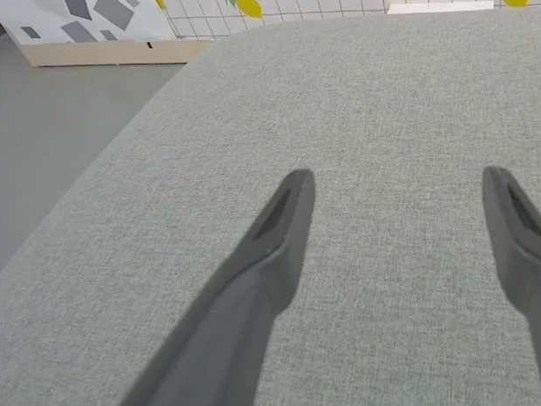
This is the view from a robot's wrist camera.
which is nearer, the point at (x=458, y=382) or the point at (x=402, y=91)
The point at (x=458, y=382)

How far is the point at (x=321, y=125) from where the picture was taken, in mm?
281 millimeters

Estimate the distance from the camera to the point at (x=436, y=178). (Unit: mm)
217 millimeters

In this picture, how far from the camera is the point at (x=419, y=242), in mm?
197 millimeters

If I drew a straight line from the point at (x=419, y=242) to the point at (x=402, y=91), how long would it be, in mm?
124 millimeters

